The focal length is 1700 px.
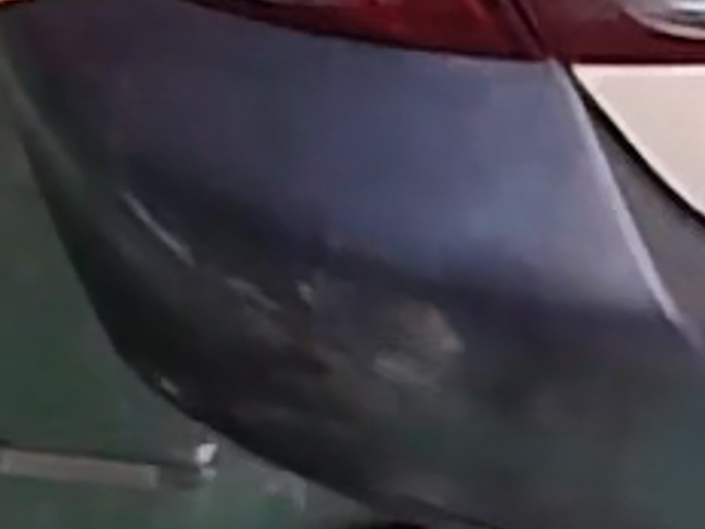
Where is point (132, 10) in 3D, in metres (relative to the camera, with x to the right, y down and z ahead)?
(-0.084, -0.097, 0.653)

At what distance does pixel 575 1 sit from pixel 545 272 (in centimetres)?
11.6

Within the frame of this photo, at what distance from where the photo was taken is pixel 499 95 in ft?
2.037

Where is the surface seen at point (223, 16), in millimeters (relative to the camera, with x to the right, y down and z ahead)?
(-49, -94, 648)

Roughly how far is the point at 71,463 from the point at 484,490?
65.7cm

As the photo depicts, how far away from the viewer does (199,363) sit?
91.1 cm

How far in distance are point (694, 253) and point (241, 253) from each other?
0.633 ft

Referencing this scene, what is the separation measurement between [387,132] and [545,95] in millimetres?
65

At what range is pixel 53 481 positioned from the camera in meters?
1.476

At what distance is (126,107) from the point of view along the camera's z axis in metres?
0.685

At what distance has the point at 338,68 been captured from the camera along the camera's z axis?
64.1 cm

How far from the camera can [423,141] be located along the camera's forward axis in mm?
641

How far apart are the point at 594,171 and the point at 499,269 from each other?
6.2 centimetres

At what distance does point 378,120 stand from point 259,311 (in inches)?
6.27

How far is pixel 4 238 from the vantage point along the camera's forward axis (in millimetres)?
1556

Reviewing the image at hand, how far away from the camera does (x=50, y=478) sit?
1.477 meters

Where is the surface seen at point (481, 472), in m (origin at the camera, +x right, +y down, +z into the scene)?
(0.067, 0.108, 0.876)

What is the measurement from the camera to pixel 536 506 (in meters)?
0.911
